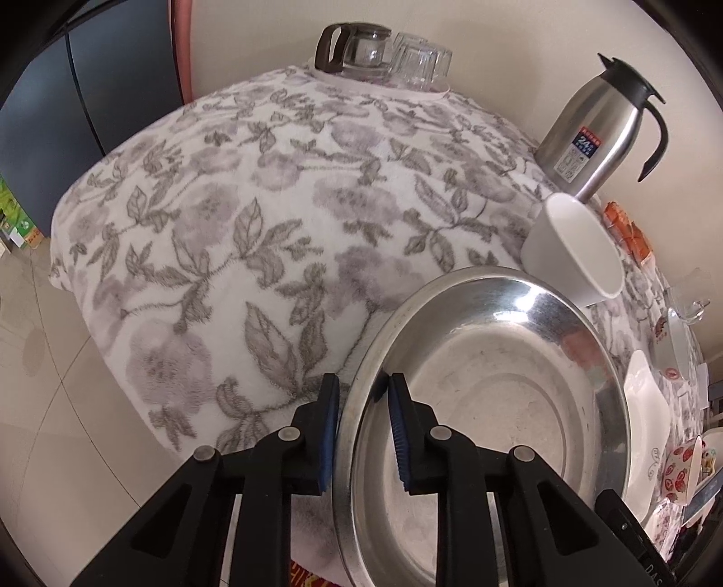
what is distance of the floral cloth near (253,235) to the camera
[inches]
7.7 inches
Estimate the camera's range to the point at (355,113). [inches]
11.8 inches
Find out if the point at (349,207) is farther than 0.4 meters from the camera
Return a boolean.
false
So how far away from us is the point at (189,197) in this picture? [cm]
20.4 centimeters
